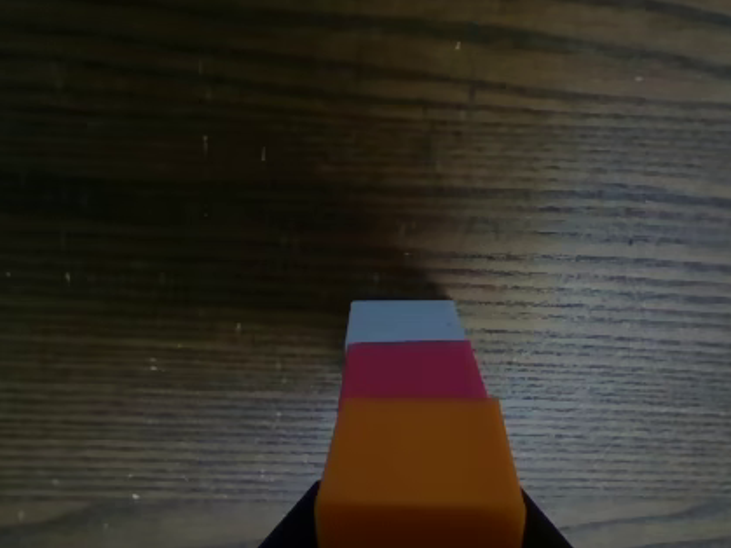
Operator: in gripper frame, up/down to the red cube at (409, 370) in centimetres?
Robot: A correction of 1.7 cm up.
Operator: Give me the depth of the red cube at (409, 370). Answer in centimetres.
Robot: Maybe 10.7 cm.
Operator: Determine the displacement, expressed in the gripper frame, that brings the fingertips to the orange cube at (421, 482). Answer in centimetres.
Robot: Should be 0.1 cm to the right, 1.9 cm up and 1.1 cm back.
